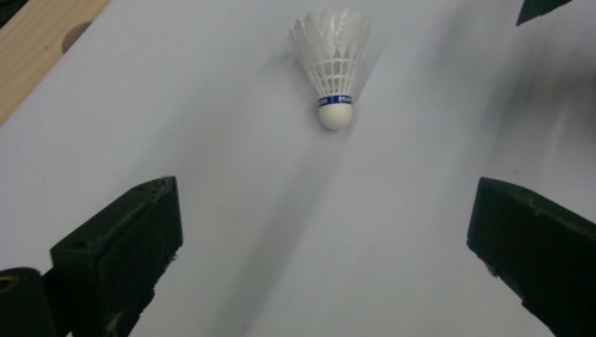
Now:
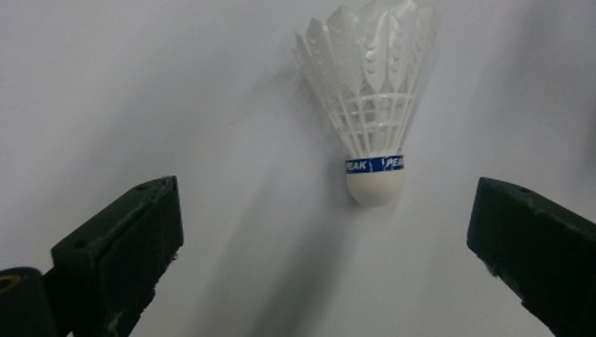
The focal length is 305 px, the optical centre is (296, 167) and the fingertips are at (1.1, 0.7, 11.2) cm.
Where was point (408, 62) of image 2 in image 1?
[348, 41]
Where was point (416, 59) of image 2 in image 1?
[353, 40]
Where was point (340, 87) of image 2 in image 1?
[312, 56]
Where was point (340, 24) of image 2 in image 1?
[310, 21]
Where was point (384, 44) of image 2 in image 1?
[333, 32]
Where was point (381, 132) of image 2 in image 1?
[335, 81]
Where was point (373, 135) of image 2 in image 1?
[331, 83]
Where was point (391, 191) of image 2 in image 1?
[344, 116]
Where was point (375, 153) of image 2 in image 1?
[333, 93]
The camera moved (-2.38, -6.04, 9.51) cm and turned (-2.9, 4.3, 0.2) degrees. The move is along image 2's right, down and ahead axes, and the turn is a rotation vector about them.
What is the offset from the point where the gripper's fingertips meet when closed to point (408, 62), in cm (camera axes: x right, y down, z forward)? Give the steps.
Match in image 1: (348, 41)
Lens distortion: small
With the camera's turn undone = (348, 41) rotated by (2.9, -4.3, -0.2) degrees = (325, 24)
Shift in x = 325 - 408 = -83 px
Pixels from centre = 325 - 296 = 29 px
Depth = (focal length * move right - pixels from centre * move ahead) / shift = (305 * (-2.38) - 29 * 9.51) / (-83) = (-725.9 - 275.79) / (-83) = -1001.69 / (-83) = 12.1 cm
Right of the camera = (x - centre x) * depth / focal length = (408 - 296) * 12.1 / 305 = 4.4 cm
Down from the camera = (y - centre y) * depth / focal length = (62 - 167) * 12.1 / 305 = -4.2 cm
From the fingertips = (right, down, depth) - fingertips = (4.4, -4.2, 12.1) - (1.1, 0.7, 11.2) = (3.3, -4.9, 0.9) cm
Between the fingers? no
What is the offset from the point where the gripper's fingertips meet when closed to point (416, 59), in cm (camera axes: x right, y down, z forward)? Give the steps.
Match in image 1: (353, 40)
Lens distortion: small
With the camera's turn undone = (353, 40) rotated by (2.9, -4.3, -0.2) degrees = (330, 23)
Shift in x = 330 - 416 = -86 px
Pixels from centre = 330 - 296 = 34 px
Depth = (focal length * move right - pixels from centre * move ahead) / shift = (305 * (-2.38) - 34 * 9.51) / (-86) = (-725.9 - 323.34) / (-86) = -1049.24 / (-86) = 12.2 cm
Right of the camera = (x - centre x) * depth / focal length = (416 - 296) * 12.2 / 305 = 4.8 cm
Down from the camera = (y - centre y) * depth / focal length = (59 - 167) * 12.2 / 305 = -4.3 cm
From the fingertips = (right, down, depth) - fingertips = (4.8, -4.3, 12.2) - (1.1, 0.7, 11.2) = (3.7, -5.0, 1.0) cm
Between the fingers? no
